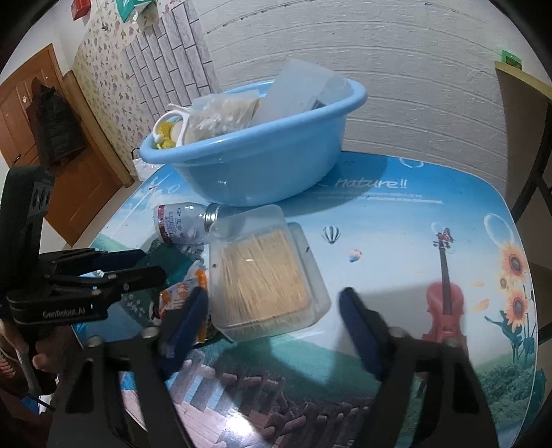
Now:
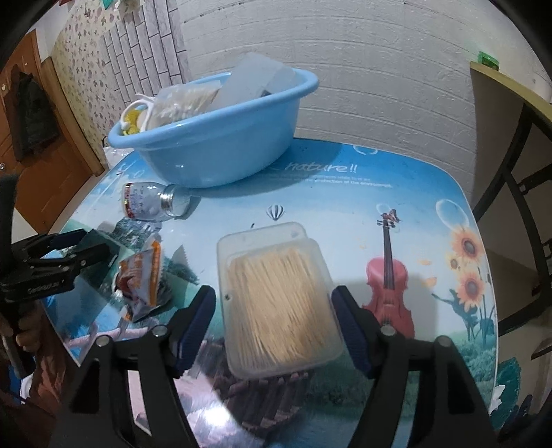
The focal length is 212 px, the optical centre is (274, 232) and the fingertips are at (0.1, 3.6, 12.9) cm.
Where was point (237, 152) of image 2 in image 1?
[286, 168]
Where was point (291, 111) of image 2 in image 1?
[341, 123]
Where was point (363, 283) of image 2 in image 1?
[423, 310]
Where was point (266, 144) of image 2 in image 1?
[317, 159]
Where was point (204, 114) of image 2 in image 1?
[251, 128]
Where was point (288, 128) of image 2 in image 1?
[338, 142]
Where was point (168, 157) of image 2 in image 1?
[209, 173]
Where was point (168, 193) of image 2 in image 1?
[212, 213]
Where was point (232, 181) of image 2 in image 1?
[279, 200]
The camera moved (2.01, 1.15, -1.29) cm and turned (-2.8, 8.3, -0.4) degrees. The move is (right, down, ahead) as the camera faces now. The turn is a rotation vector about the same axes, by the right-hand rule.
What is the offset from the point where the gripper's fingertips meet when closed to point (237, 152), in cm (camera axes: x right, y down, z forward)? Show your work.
Same point in image 1: (286, 168)
Lens distortion: too large to triangulate
Depth by eye: about 17.7 cm
Right of the camera: about -3.2 cm
Down from the camera: about -7.1 cm
Offset = (right, down, depth) - fingertips = (-3.2, -7.1, 17.7) - (0.1, 3.6, 12.9) = (-3.3, -10.7, 4.8) cm
Is that point where the fingertips would close? no
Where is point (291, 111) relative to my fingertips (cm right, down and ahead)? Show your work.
Same point in image 1: (341, 123)
Lens distortion: too large to triangulate
Depth by eye: about 18.1 cm
Right of the camera: about 1.6 cm
Down from the camera: about -11.8 cm
Offset = (right, down, depth) - fingertips = (1.6, -11.8, 18.1) - (0.1, 3.6, 12.9) = (1.5, -15.4, 5.2) cm
Is that point where the fingertips would close? no
